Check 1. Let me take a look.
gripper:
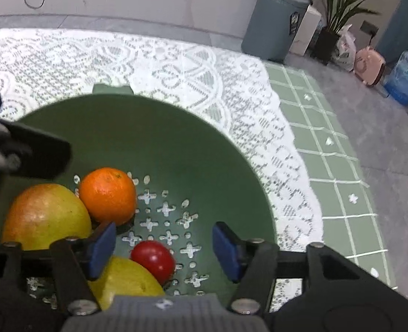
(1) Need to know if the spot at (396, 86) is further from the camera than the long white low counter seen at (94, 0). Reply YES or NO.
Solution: YES
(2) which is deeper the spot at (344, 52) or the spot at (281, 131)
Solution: the spot at (344, 52)
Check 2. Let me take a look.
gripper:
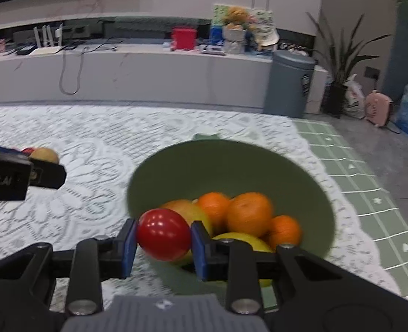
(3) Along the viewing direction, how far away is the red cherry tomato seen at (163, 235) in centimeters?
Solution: around 13 cm
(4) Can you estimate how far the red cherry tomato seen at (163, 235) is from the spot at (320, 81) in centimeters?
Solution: around 181 cm
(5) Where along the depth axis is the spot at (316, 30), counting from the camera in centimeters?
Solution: around 171 cm
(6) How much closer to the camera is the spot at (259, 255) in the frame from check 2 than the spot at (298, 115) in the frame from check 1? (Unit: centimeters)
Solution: 30 cm
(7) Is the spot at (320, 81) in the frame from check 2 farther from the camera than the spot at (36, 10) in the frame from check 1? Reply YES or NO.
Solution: YES
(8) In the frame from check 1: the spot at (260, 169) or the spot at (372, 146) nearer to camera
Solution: the spot at (260, 169)
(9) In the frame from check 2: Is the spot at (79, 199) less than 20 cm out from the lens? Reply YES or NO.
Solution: NO
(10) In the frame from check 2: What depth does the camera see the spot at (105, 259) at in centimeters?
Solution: around 9 cm
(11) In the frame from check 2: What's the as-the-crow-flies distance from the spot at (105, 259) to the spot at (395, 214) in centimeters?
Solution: around 45 cm
